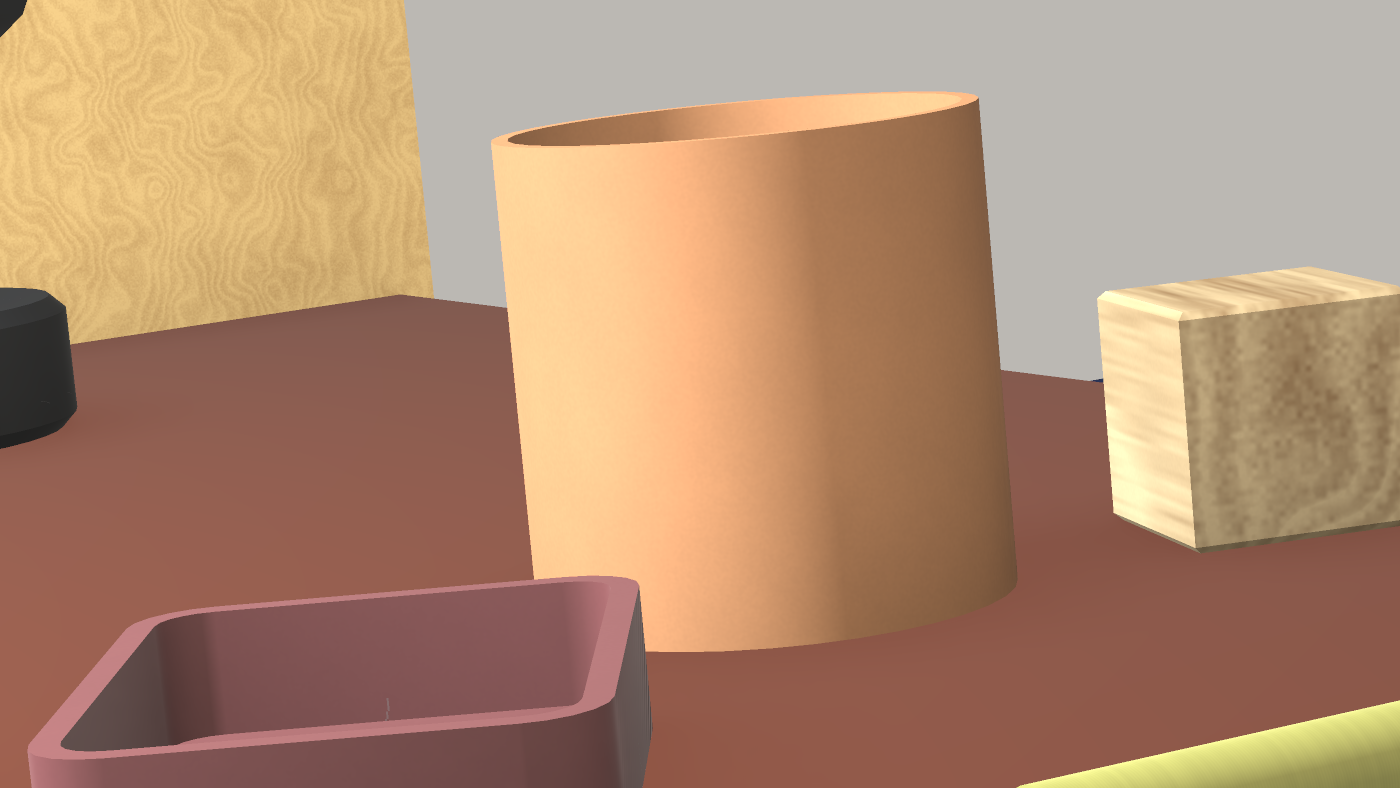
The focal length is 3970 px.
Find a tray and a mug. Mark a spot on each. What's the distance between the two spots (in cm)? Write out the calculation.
Tray: pixel (368, 687), depth ~ 64.2 cm
Mug: pixel (762, 364), depth ~ 67.9 cm
Gap across the image ~ 8.3 cm
Depth gap = 67.9 - 64.2 = 3.7 cm
Distance = sqrt(gap across the image**2 + depth gap**2) = sqrt(8.3**2 + 3.7**2) = 9.1 cm
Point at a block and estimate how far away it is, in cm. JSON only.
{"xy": [1253, 406], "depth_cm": 73.3}
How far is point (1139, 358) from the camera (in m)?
0.75
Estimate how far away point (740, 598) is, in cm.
68.5
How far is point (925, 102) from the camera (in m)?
0.74
